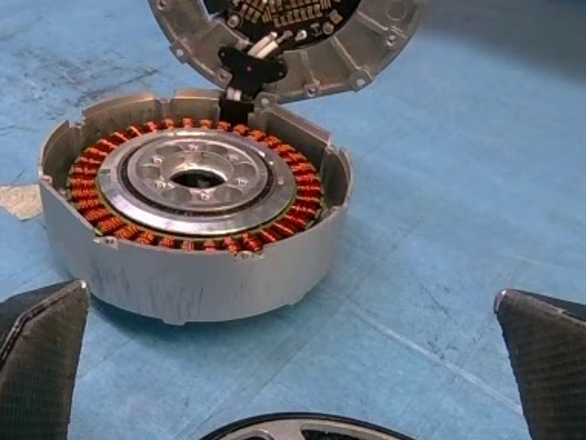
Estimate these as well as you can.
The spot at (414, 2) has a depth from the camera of 19.2 cm.
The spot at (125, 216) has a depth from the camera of 16.2 cm.
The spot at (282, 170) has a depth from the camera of 19.1 cm.
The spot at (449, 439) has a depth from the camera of 14.9 cm.
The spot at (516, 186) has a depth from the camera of 25.2 cm.
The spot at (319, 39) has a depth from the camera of 20.5 cm.
